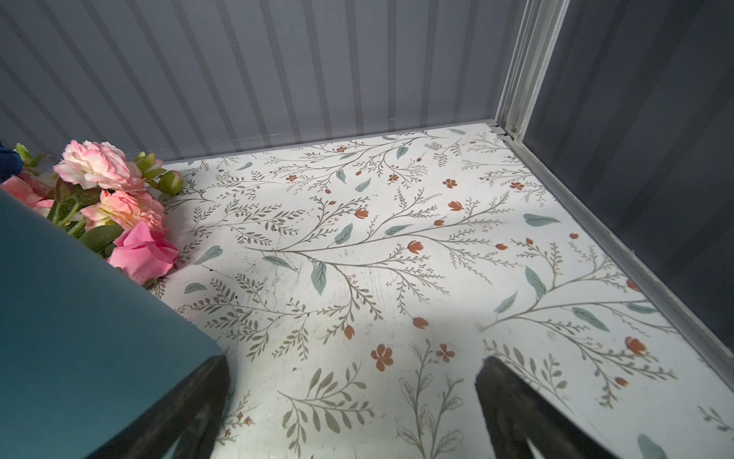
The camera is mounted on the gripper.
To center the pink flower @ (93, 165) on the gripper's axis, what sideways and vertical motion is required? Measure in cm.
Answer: It's 24.8 cm to the left and 2.7 cm up.
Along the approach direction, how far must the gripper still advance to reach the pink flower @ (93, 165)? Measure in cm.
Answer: About 17.4 cm.
